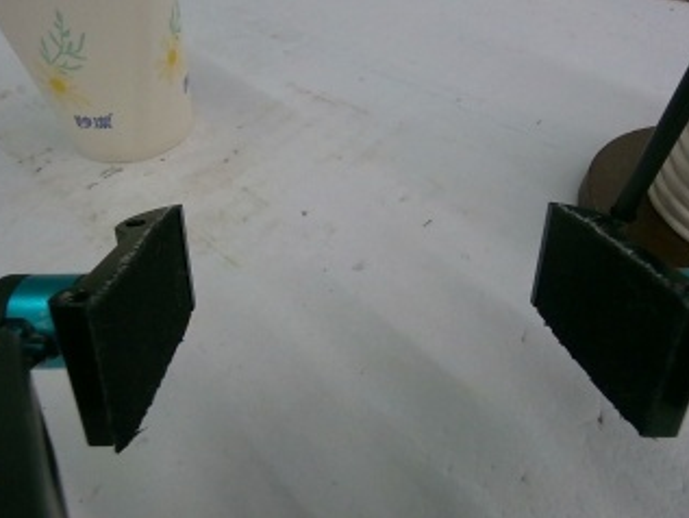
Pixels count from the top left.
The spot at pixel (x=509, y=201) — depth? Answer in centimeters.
The depth is 17.9 centimeters.
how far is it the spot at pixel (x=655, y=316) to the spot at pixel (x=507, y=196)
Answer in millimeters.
Roughly 111 millimeters in a straight line.
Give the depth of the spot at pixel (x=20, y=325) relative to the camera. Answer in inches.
Estimated at 2.9 inches.
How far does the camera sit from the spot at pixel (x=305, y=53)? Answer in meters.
About 0.260 meters from the camera.
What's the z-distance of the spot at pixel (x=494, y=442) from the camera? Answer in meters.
It's roughly 0.118 meters from the lens.
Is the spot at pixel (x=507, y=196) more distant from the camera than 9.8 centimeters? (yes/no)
yes
